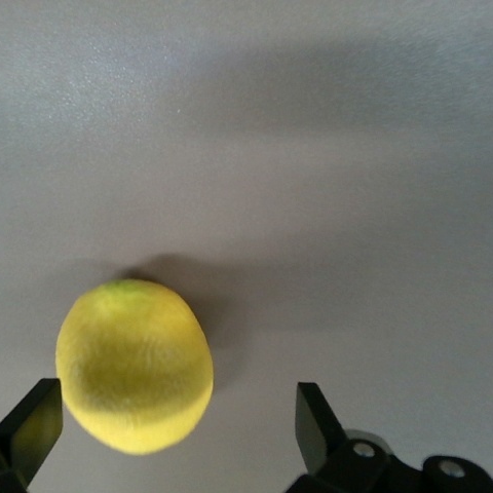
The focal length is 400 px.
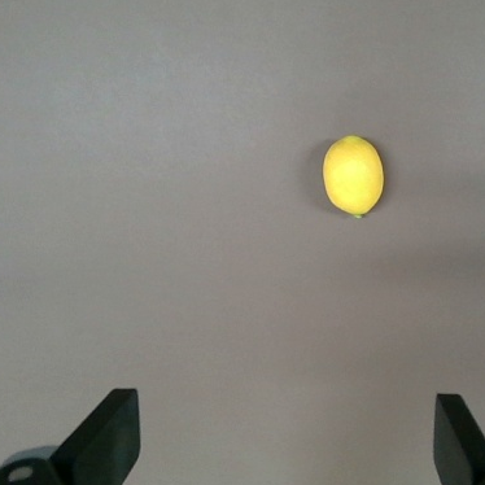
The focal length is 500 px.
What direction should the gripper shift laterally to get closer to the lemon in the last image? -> Right.
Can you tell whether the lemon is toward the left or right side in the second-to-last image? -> Left.
